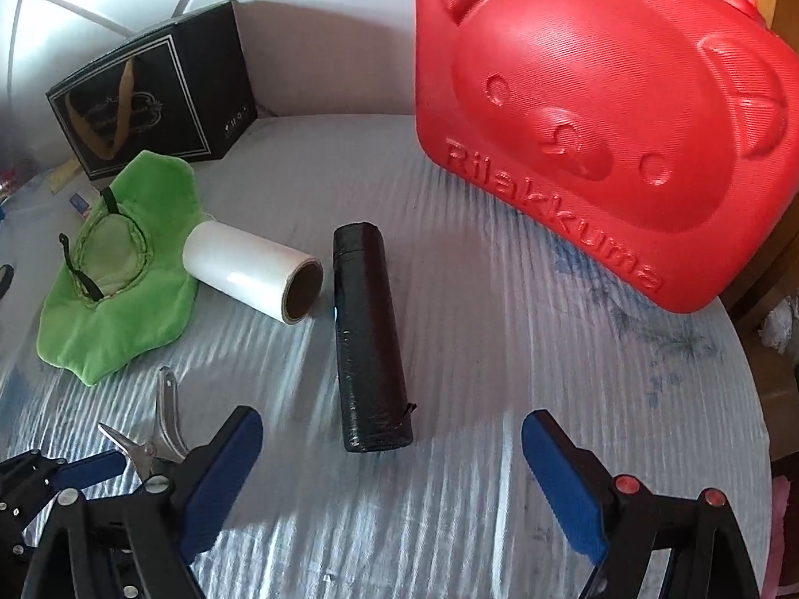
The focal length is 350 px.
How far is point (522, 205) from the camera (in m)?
0.254
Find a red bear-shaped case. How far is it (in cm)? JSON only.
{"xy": [608, 109], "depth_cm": 14.0}
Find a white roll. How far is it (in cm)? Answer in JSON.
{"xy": [246, 270], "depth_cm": 20.7}
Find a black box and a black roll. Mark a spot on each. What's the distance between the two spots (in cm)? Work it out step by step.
Black box: pixel (154, 104), depth ≈ 27.4 cm
Black roll: pixel (367, 339), depth ≈ 19.4 cm
Offset in the image plane ≈ 35.0 cm
Depth offset = 27.4 - 19.4 = 8.0 cm
Total distance = √(offset in the image plane² + depth offset²) = √(35.0² + 8.0²) = 35.9 cm
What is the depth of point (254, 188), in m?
0.314
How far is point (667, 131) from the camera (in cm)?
12.2
